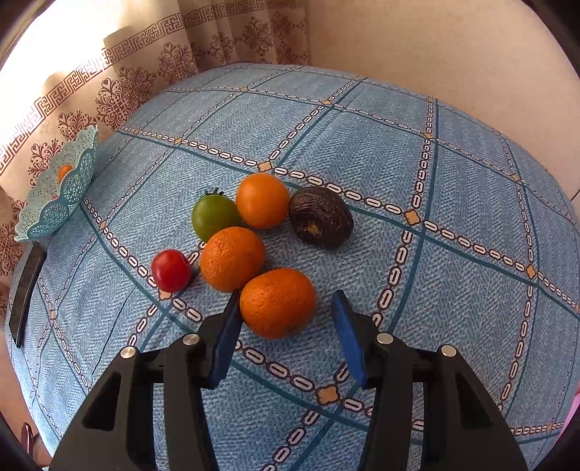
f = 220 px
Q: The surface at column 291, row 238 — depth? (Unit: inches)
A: The camera is 5.9 in from the surface at column 291, row 238.
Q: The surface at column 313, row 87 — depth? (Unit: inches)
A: The camera is 10.3 in from the surface at column 313, row 87.
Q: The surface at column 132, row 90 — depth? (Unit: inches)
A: The camera is 14.2 in from the surface at column 132, row 90.
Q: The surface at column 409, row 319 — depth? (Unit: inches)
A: The camera is 4.4 in from the surface at column 409, row 319.
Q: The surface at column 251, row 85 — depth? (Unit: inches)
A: The camera is 10.9 in from the surface at column 251, row 85.
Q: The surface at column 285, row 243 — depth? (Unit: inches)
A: The camera is 5.8 in from the surface at column 285, row 243.
